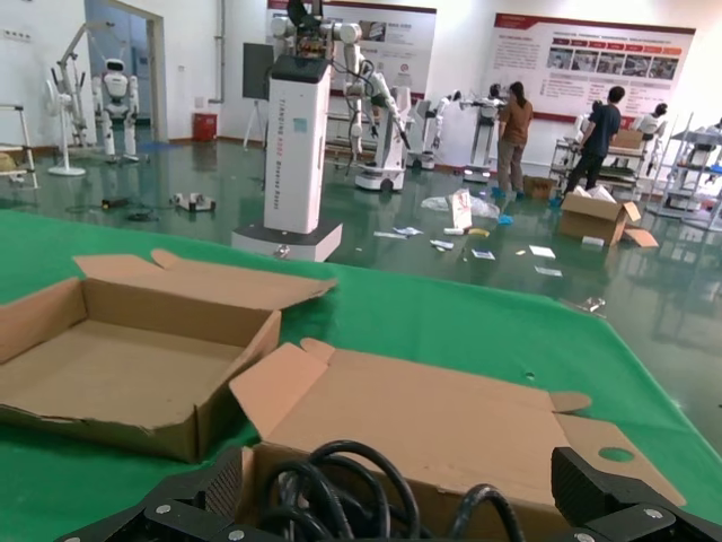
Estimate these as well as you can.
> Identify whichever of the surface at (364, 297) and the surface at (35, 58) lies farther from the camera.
I'd go with the surface at (35, 58).
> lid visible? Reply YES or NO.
YES
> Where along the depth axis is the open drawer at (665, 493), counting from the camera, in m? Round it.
I can't find the open drawer in this picture.
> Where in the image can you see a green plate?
I don't see any green plate in this image.
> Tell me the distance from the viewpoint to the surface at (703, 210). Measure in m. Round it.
Somewhere near 5.5 m.
